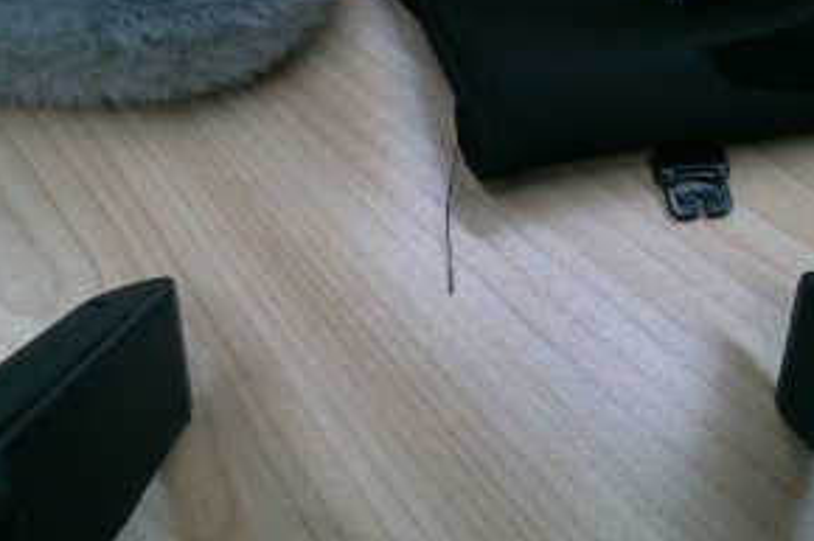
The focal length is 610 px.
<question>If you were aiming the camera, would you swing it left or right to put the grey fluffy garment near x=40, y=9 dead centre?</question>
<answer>left</answer>
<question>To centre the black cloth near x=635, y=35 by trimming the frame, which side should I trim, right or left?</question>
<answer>left</answer>
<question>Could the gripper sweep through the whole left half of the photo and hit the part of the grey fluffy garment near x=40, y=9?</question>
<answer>yes</answer>
